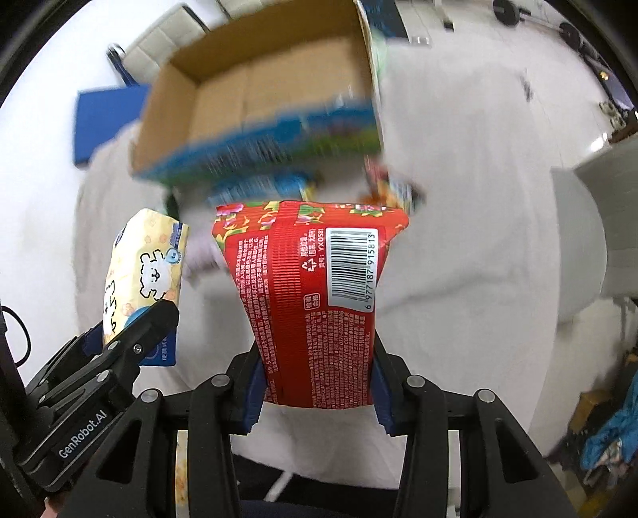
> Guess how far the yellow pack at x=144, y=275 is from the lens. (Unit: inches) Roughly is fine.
5
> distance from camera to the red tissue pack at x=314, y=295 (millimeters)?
84
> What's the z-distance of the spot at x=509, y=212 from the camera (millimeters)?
166
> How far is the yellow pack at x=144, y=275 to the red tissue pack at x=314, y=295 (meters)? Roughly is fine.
0.13
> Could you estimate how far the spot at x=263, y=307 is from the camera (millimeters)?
85
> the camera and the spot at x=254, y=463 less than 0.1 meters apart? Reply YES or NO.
NO.
